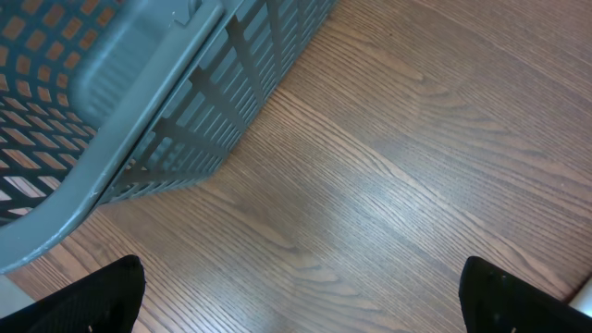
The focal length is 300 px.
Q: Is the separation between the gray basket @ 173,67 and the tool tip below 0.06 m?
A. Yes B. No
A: B
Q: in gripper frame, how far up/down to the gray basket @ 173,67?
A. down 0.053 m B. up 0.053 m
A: B
